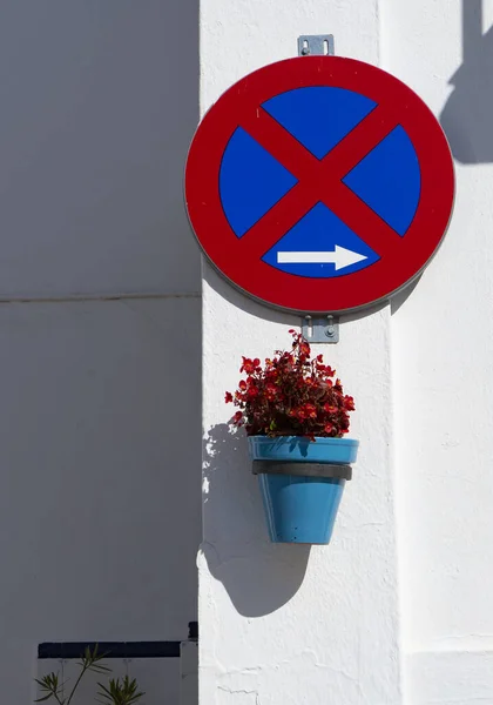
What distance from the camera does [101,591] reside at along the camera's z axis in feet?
14.8

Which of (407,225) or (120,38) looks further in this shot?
(120,38)

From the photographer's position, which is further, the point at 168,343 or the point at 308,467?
the point at 168,343

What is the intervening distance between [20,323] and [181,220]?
801 millimetres

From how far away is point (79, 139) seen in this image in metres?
4.89

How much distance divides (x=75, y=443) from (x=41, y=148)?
1285mm

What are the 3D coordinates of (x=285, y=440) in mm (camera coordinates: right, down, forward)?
(107, 237, 3084)

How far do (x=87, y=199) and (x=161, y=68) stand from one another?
0.66 m

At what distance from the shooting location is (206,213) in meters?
3.41

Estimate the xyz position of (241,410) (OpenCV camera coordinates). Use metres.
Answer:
(-0.02, 0.17, 3.34)

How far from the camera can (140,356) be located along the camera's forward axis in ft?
15.4

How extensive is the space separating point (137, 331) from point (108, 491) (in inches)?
26.4

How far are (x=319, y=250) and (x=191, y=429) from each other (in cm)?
144

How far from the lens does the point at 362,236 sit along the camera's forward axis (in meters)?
3.38

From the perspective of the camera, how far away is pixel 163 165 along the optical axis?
191 inches

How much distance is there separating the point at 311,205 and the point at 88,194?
1711 millimetres

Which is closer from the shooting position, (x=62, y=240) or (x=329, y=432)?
(x=329, y=432)

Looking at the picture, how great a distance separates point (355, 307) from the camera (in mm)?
3359

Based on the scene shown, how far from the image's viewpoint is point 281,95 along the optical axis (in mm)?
3465

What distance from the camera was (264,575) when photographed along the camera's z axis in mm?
3289

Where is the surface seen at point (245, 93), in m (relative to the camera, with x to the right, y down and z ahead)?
(0.00, -0.79, 3.47)
